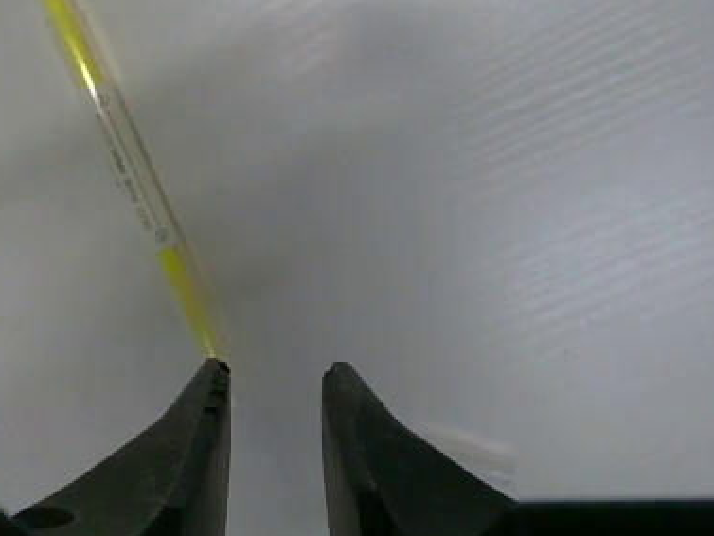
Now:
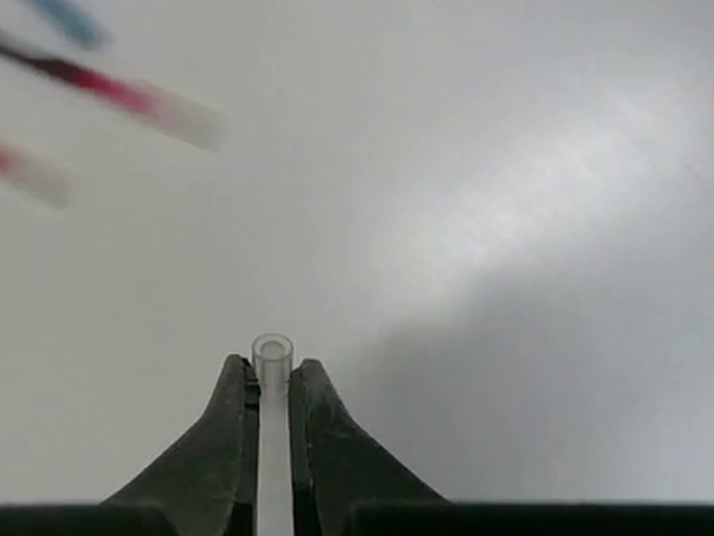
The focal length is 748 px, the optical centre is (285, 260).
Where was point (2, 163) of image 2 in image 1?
out of view
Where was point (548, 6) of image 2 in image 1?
out of view
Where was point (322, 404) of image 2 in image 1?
on the gripper
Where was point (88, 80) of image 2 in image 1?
out of view
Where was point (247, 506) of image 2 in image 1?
on the gripper
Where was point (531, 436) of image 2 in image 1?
[319, 246]
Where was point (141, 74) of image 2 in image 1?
out of view
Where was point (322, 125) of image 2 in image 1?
out of view
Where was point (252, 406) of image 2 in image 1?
on the gripper
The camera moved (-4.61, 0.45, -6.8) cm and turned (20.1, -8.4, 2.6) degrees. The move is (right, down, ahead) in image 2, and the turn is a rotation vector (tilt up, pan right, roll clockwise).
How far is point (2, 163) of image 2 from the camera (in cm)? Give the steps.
Same point in image 1: out of view, so can't triangulate
Estimated depth ≈ 32.2 cm
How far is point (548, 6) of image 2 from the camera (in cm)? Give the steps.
Same point in image 1: out of view, so can't triangulate
Estimated depth ≈ 27.0 cm
